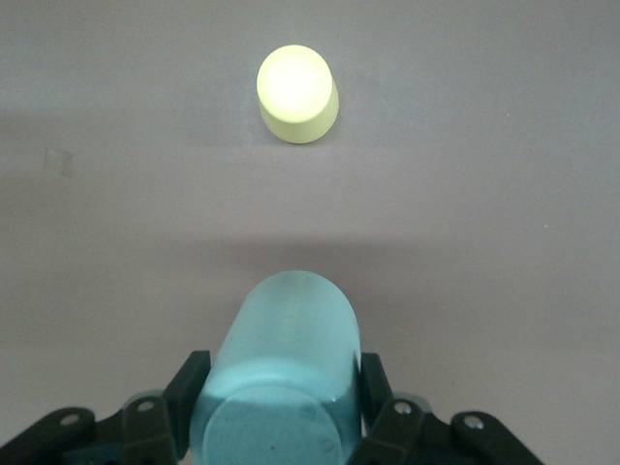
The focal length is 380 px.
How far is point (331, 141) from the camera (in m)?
0.36
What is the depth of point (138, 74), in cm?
35.4
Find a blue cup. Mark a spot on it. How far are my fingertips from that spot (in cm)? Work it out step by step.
Where the fingertips would meet: at (287, 370), depth ≈ 16.4 cm
Blue cup: at (278, 402), depth ≈ 11.3 cm
Forward = object depth - fingertip depth = 11.3 - 16.4 = -5.1 cm
Right of the fingertips ≈ 0.1 cm
Down from the fingertips ≈ -0.9 cm
Straight-line distance = √(forward² + right² + down²) = √((-5.1)² + 0.1² + (-0.9)²) = 5.2 cm
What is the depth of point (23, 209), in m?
0.38
